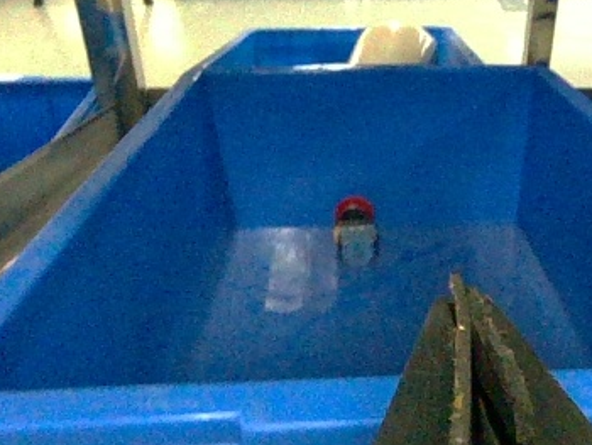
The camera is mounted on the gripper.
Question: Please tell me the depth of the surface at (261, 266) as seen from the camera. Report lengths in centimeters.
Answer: approximately 67.4 centimeters

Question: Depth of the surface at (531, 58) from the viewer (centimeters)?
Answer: approximately 100.4 centimeters

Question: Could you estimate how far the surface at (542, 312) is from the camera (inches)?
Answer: approximately 22.2 inches

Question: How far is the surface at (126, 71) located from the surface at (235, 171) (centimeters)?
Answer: approximately 47.5 centimeters

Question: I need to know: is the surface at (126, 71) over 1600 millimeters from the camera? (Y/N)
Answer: N

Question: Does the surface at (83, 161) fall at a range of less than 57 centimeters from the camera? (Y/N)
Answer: N

